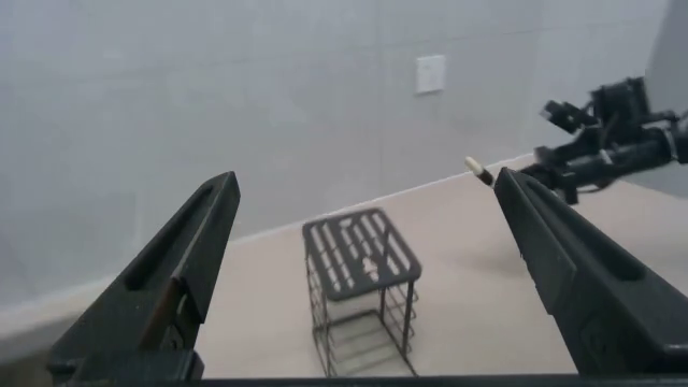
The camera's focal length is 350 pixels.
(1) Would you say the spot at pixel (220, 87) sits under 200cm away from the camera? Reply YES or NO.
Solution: YES
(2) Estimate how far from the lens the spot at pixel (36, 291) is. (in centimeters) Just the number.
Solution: 68.4
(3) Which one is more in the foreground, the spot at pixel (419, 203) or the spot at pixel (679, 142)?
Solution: spot at pixel (679, 142)
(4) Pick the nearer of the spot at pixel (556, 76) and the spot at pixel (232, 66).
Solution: spot at pixel (232, 66)
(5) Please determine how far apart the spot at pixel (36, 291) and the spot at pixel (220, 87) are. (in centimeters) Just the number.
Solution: 53.9
